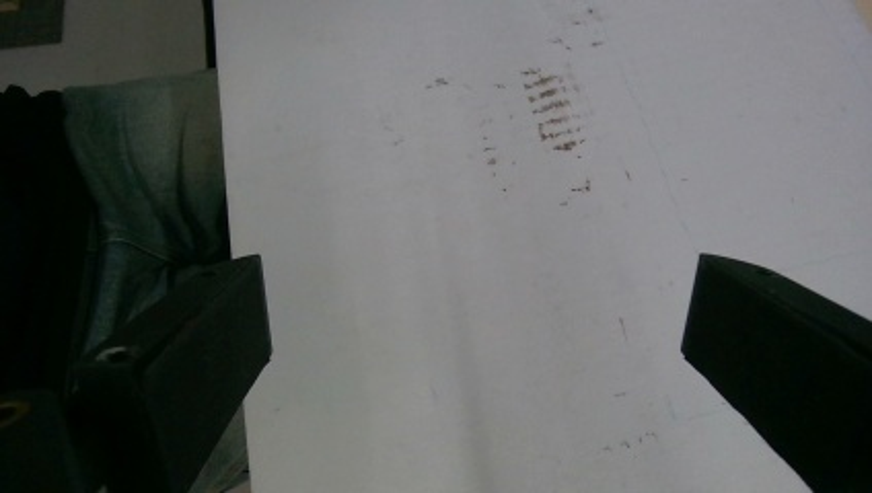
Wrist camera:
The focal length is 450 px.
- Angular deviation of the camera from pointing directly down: 17°
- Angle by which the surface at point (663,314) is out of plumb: 90°
